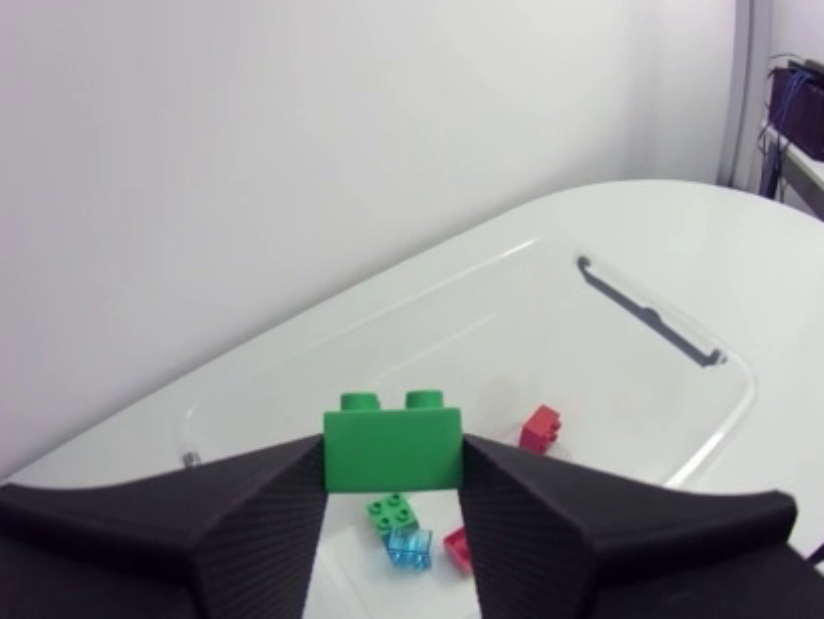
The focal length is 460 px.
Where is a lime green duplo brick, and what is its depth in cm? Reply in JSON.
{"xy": [391, 446], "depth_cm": 9.9}
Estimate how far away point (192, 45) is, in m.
0.346
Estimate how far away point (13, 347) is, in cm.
38.0
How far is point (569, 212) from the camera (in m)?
0.659
